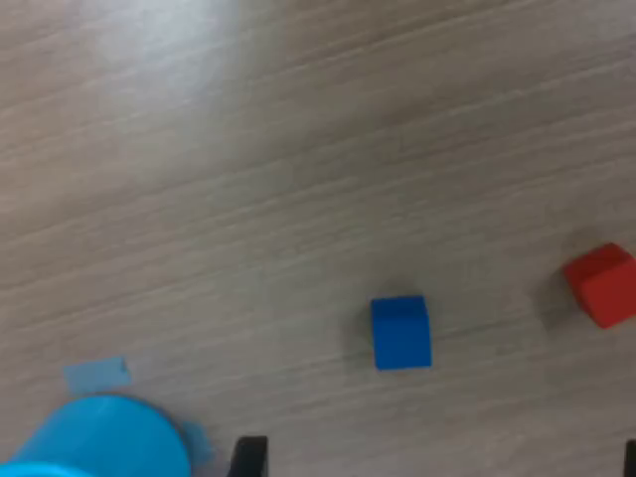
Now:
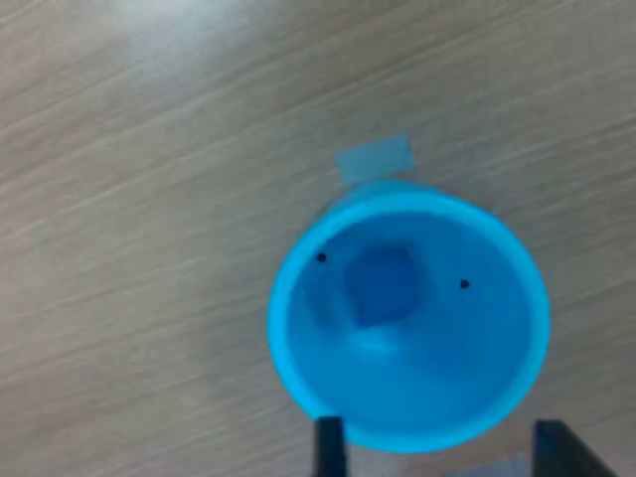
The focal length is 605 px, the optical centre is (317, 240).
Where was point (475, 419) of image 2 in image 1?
out of view
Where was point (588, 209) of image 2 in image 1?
[281, 430]
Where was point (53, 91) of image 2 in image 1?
out of view
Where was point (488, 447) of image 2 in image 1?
out of view
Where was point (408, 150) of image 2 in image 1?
[126, 370]
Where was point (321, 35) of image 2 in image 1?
[46, 273]
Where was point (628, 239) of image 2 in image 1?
[316, 458]
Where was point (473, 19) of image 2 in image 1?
[176, 273]
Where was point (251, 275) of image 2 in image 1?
out of view
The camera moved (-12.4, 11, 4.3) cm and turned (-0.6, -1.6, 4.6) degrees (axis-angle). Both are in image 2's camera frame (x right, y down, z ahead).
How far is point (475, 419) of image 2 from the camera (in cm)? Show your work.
Same point in image 1: out of view, so can't triangulate
Depth ~ 22.4 cm
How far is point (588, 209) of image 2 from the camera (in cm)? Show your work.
Same point in image 1: (281, 430)
Lens distortion: small
Corrected for the turn = (281, 430) rotated by (0.6, 1.6, -4.6) degrees = (313, 424)
Parallax in x = 313 - 588 = -275 px
Pixels from centre = 313 - 317 = -4 px
Depth = (focal length * move right - pixels from centre * move ahead) / parallax = (605 * (-12.4) - (-4) * 4.3) / (-275) = (-7502 - (-17.2)) / (-275) = -7484.8 / (-275) = 27.2 cm
